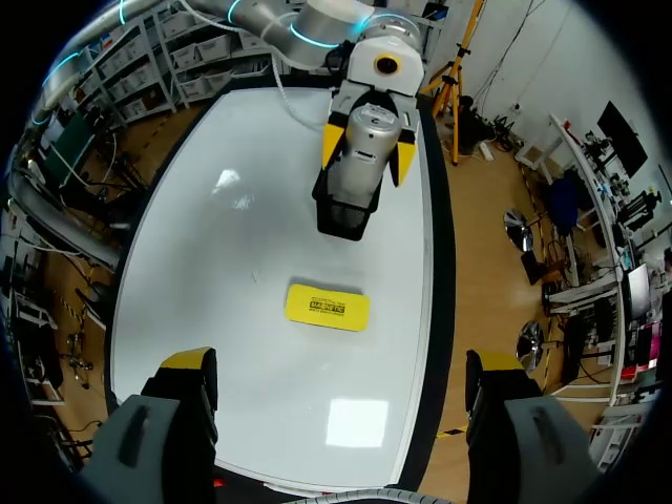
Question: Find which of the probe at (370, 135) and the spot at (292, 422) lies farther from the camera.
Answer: The spot at (292, 422) lies farther out.

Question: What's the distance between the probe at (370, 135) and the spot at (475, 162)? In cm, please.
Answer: Best guess: 193.7 cm.

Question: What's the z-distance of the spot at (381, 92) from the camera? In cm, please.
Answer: 20.8 cm or so.

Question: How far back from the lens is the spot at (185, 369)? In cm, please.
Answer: About 6.3 cm from the camera.

